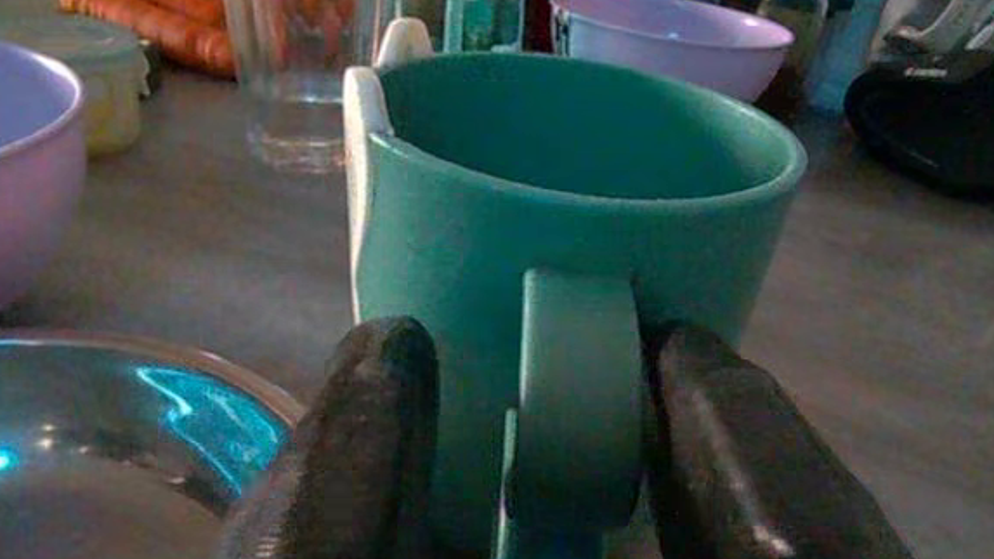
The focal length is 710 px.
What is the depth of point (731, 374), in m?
0.08
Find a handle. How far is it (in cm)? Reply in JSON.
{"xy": [575, 427], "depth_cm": 7.9}
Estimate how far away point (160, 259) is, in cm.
24.8
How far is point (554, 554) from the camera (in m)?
0.09
